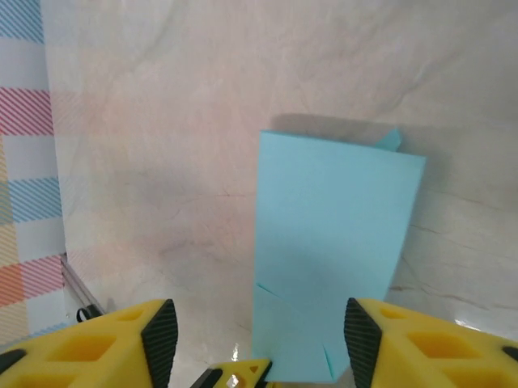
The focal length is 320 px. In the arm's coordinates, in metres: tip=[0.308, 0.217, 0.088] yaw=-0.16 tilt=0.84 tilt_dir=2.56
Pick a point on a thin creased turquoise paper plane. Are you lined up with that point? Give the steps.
Thin creased turquoise paper plane: pixel (335, 204)
Where the gripper would land if lowered straight down: (373, 255)
Gap right in the image ~ -0.019 m
Gap up in the image ~ 0.021 m
Image right, in the arm's axes = (cos(yaw), sin(yaw)) = (cos(-0.16), sin(-0.16)) = (0.987, -0.159)
Image up, in the arm's axes = (-sin(yaw), cos(yaw)) = (0.159, 0.987)
Move = gap right * image right + gap up * image up = -0.019 * (0.987, -0.159) + 0.021 * (0.159, 0.987) = (-0.015, 0.024) m
Goal = tip + move = (0.308, 0.217) + (-0.015, 0.024) = (0.293, 0.241) m
Distance to move = sqrt((-0.015)**2 + 0.024**2) = 0.028 m
Lined up (within 0.02 m)? 0.028 >= 0.02, so no
